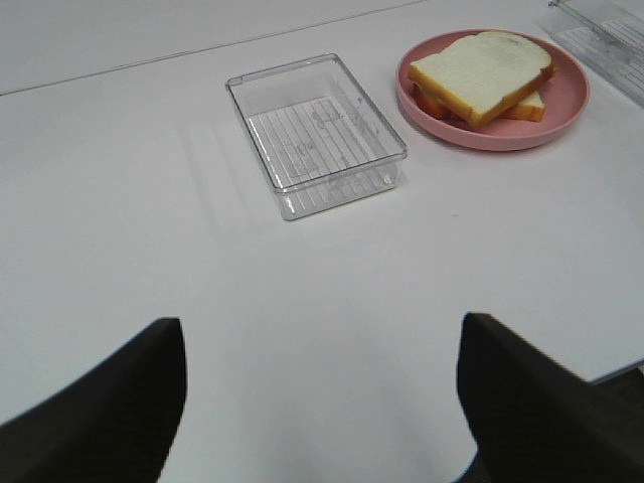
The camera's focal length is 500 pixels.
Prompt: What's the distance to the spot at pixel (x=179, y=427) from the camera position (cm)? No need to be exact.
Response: 35 cm

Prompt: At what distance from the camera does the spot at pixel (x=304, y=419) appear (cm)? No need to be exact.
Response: 35 cm

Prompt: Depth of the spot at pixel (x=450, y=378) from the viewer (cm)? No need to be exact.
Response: 37 cm

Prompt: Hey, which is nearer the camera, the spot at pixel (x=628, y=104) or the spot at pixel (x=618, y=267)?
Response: the spot at pixel (x=618, y=267)

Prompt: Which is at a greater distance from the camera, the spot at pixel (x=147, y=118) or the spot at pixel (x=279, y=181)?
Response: the spot at pixel (x=147, y=118)

